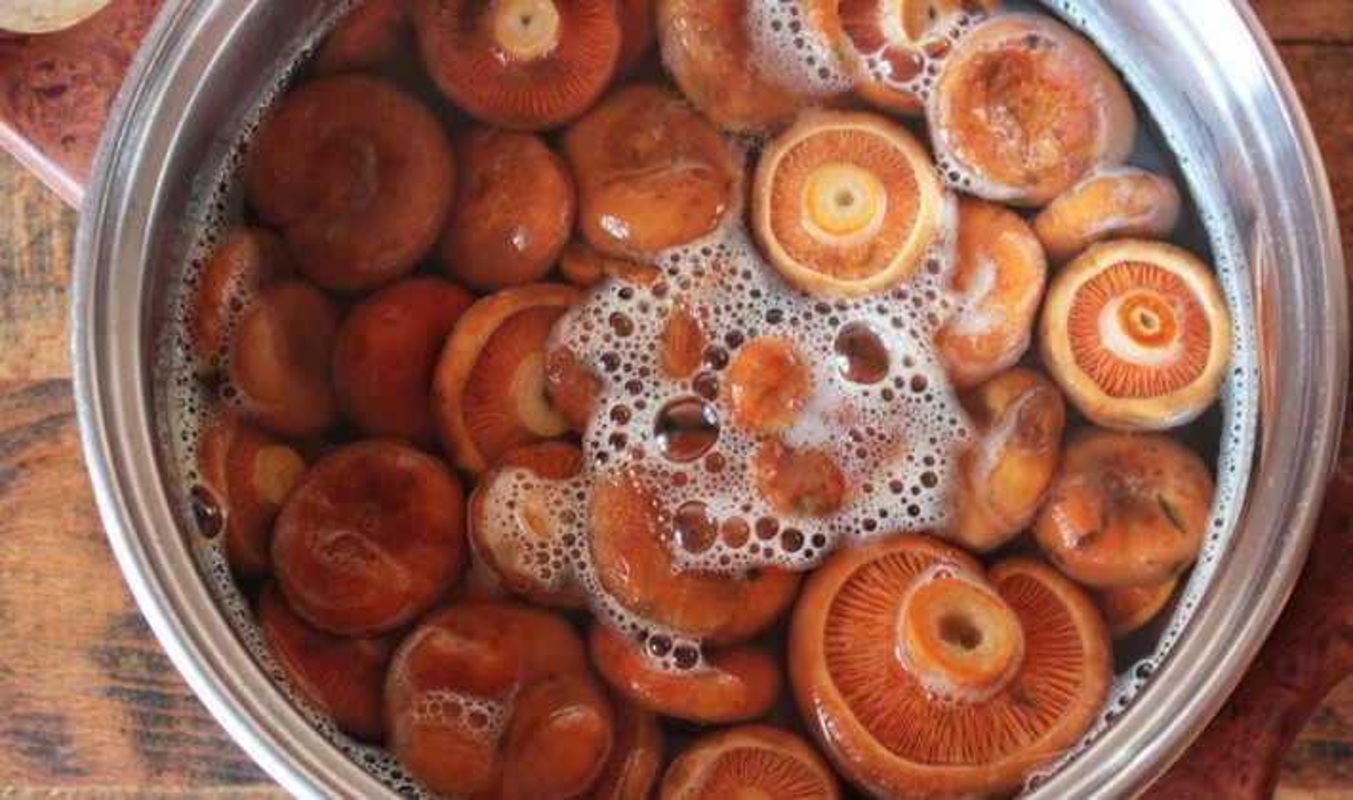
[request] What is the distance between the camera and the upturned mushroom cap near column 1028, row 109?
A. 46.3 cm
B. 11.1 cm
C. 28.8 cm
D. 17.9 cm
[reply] A
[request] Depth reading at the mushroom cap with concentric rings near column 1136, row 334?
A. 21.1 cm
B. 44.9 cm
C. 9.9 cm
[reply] B
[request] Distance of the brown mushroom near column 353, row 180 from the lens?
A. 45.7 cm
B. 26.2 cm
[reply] A
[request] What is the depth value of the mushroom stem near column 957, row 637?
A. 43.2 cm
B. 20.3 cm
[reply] A
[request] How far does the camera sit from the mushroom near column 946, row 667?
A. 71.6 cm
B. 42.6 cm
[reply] B
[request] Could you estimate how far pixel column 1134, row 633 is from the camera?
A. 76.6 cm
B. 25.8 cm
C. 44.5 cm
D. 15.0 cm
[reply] C
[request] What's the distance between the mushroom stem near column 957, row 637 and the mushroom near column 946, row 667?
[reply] 0.9 cm
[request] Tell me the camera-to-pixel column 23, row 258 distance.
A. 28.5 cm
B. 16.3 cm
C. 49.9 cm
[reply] C
